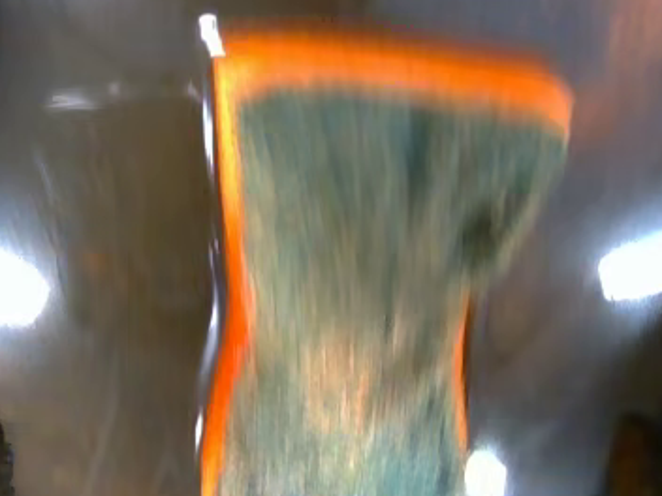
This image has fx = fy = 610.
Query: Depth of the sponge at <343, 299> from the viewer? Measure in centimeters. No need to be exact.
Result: It's 10cm away.
